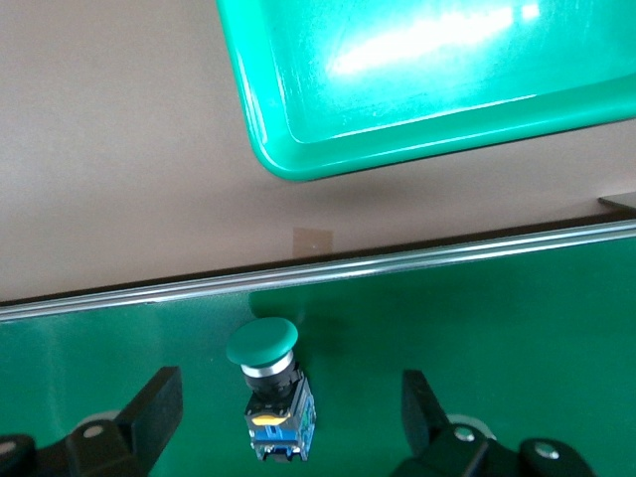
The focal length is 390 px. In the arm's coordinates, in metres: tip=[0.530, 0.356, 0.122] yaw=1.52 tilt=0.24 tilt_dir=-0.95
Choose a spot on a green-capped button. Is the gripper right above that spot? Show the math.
Green-capped button: at (261, 342)
Where the gripper would land: (319, 319)
Offset right in the picture: about -0.028 m
Offset up in the picture: about -0.005 m
Picture right, in the arm's axes = (cos(yaw), sin(yaw)) = (cos(1.52), sin(1.52)) = (0.051, 0.999)
Picture up, in the arm's axes = (-sin(yaw), cos(yaw)) = (-0.999, 0.051)
Move = offset right * picture right + offset up * picture up = -0.028 * (0.051, 0.999) + (-0.005) * (-0.999, 0.051) = (0.004, -0.028) m
New position = tip + move = (0.530, 0.356) + (0.004, -0.028) = (0.534, 0.328) m
Distance to move = sqrt(0.004^2 + (-0.028)^2) = 0.028 m
Lined up (within 0.02 m)? 0.028 >= 0.02, so no
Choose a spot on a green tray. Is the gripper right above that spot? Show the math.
Green tray: at (352, 86)
Where the gripper would land: (319, 319)
Offset right in the picture: about 0.010 m
Offset up in the picture: about 0.131 m
Picture right, in the arm's axes = (cos(yaw), sin(yaw)) = (cos(1.52), sin(1.52)) = (0.051, 0.999)
Picture up, in the arm's axes = (-sin(yaw), cos(yaw)) = (-0.999, 0.051)
Move = offset right * picture right + offset up * picture up = 0.010 * (0.051, 0.999) + 0.131 * (-0.999, 0.051) = (-0.130, 0.017) m
New position = tip + move = (0.530, 0.356) + (-0.130, 0.017) = (0.400, 0.373) m
Distance to move = sqrt((-0.130)^2 + 0.017^2) = 0.131 m
Lined up (within 0.02 m)? 0.131 >= 0.02, so no
